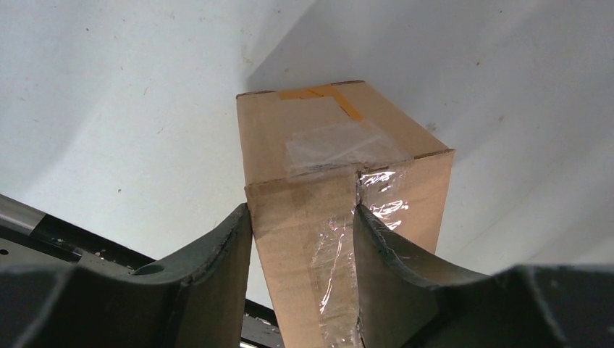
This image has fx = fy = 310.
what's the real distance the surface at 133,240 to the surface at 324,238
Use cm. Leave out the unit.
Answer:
21.6
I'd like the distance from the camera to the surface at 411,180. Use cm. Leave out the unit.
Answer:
14.9
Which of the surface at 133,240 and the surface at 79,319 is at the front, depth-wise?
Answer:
surface at 79,319
